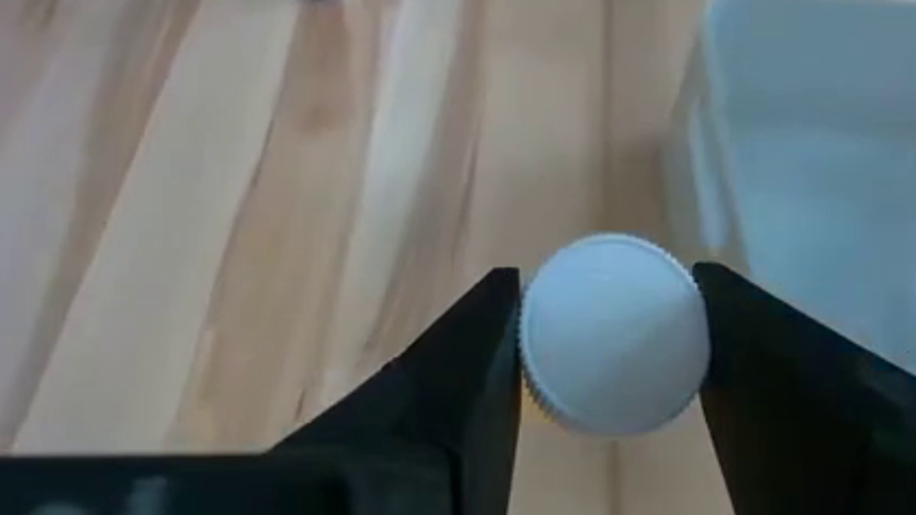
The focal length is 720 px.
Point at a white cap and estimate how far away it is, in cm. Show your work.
Pixel: (612, 332)
Endpoints: (602, 232), (625, 435)
Apparent size = sqrt((625 - 602)^2 + (435 - 232)^2) = 204 px
True size ≈ 2.7 cm
Depth = focal length * true size / apparent size = 720 * 2.7 / 204 = 9.5 cm
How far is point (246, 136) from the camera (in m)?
0.285
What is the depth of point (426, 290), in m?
0.263
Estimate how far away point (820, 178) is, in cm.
31.5
